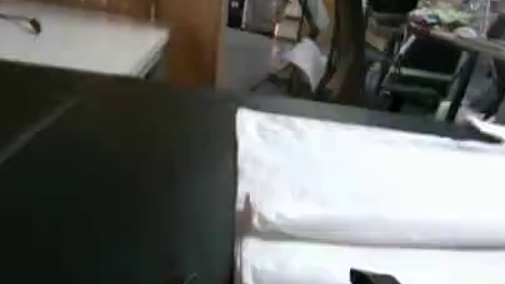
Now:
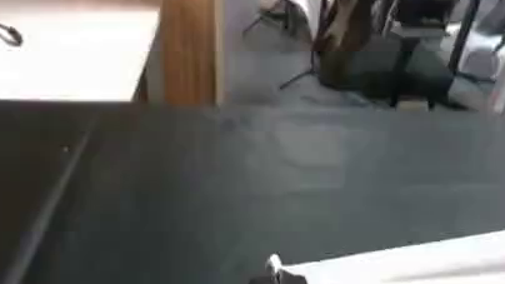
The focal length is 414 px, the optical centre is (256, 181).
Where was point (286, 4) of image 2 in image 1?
[292, 69]
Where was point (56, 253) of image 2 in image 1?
[39, 151]
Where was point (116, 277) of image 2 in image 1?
[90, 171]
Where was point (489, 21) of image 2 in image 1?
[481, 102]
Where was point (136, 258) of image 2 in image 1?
[111, 163]
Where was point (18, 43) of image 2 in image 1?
[37, 32]
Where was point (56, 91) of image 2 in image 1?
[64, 65]
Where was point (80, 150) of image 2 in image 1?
[77, 97]
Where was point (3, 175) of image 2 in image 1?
[3, 102]
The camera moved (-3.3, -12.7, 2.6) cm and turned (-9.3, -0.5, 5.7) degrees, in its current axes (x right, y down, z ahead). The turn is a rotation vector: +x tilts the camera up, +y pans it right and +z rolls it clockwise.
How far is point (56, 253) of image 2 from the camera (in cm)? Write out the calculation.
Same point in image 1: (39, 151)
Lens distortion: small
Without the rotation = (39, 151) rotated by (9.3, 0.5, -5.7) degrees = (34, 105)
Shift in y = 105 - 253 = -148 px
Pixels from centre = 105 - 181 = -76 px
Depth = (focal length · move down - pixels from centre · move ahead) / shift = (414 · (-12.7) - (-76) · 2.6) / (-148) = (-5257.8 - (-197.6)) / (-148) = -5060.2 / (-148) = 34.2 cm
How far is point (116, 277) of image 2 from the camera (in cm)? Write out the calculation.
Same point in image 1: (90, 171)
Lens distortion: small
Without the rotation = (90, 171) rotated by (9.3, 0.5, -5.7) degrees = (88, 120)
Shift in y = 120 - 277 = -157 px
Pixels from centre = 120 - 181 = -61 px
Depth = (focal length · move down - pixels from centre · move ahead) / shift = (414 · (-12.7) - (-61) · 2.6) / (-157) = (-5257.8 - (-158.6)) / (-157) = -5099.2 / (-157) = 32.5 cm
